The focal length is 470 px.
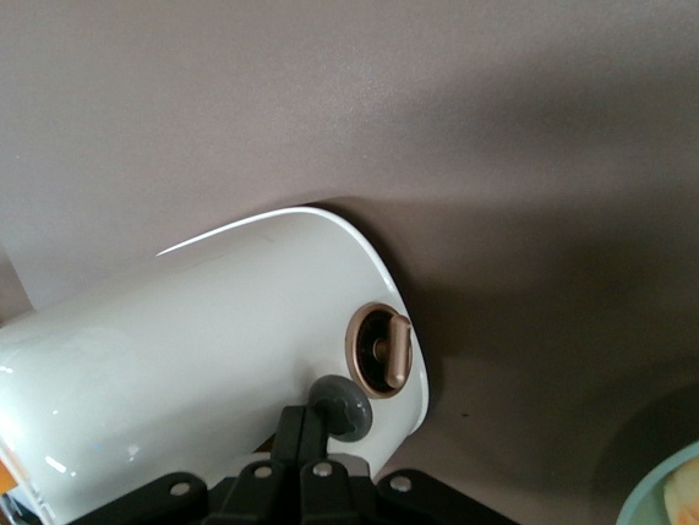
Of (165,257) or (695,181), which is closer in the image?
(695,181)

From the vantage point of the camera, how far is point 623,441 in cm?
19.7

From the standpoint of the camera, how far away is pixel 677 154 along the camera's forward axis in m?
0.151

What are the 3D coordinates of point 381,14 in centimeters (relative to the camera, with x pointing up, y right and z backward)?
(10.0, 1.3, -18.9)

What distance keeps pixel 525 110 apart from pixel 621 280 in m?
0.072

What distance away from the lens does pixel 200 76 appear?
263 mm

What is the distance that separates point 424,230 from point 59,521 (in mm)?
168

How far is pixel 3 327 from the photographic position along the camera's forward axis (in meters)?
0.163

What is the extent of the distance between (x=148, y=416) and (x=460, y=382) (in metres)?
0.154

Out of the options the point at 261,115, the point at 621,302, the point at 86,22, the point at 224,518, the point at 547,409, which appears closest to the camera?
the point at 224,518

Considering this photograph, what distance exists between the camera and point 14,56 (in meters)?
0.384

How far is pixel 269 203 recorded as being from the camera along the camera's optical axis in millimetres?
268

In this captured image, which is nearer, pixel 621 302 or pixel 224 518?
pixel 224 518

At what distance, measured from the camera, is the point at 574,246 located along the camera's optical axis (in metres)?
0.180

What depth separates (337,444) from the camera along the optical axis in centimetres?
17.0

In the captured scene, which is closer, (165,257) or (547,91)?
(547,91)

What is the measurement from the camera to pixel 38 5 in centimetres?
33.4

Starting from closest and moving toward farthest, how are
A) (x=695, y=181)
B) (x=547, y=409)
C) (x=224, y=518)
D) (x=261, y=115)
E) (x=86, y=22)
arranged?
(x=224, y=518) → (x=695, y=181) → (x=547, y=409) → (x=261, y=115) → (x=86, y=22)

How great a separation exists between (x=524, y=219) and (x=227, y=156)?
0.172 meters

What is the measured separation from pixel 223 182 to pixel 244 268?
123mm

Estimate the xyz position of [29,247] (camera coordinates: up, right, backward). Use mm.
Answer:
(17, -369, -532)

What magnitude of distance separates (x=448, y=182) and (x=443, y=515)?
13.9 centimetres

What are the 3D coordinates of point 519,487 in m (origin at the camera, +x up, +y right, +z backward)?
(-0.114, 0.086, -0.239)
